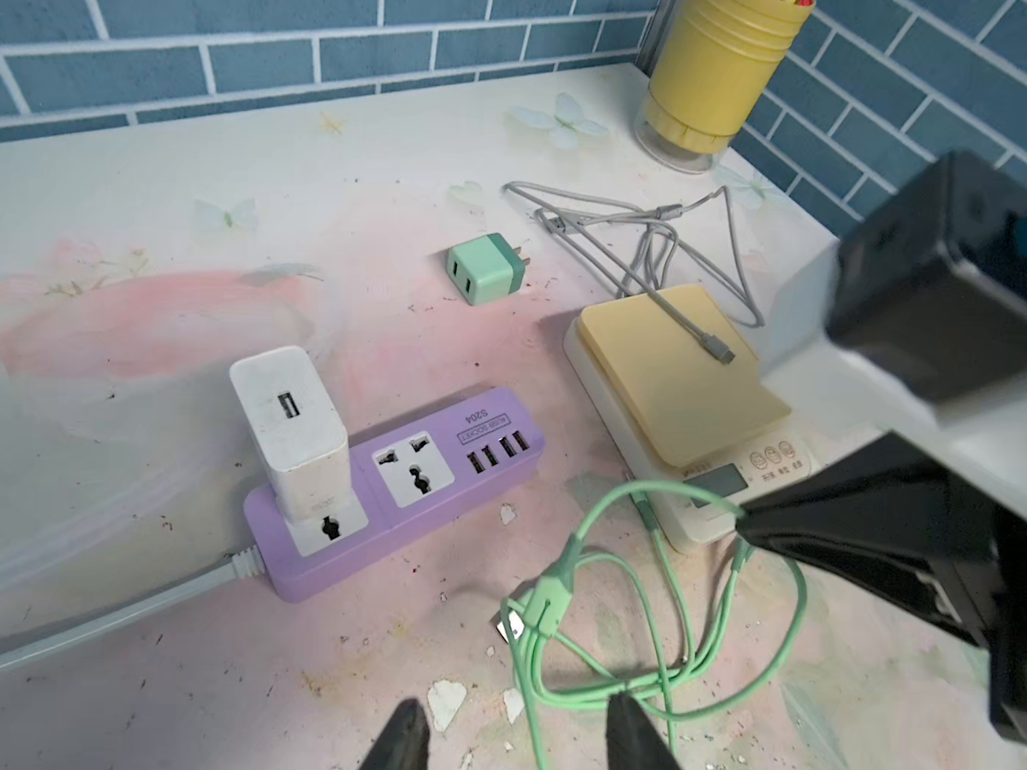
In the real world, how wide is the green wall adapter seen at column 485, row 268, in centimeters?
Looks like 5.3 cm.
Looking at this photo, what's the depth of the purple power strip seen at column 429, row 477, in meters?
Approximately 0.263 m.
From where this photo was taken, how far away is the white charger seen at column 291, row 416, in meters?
Maybe 0.205 m.
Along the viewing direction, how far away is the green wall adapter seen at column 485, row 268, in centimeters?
36.2 cm from the camera.
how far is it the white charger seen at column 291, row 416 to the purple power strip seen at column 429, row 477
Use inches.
Best guess: 3.2 in.
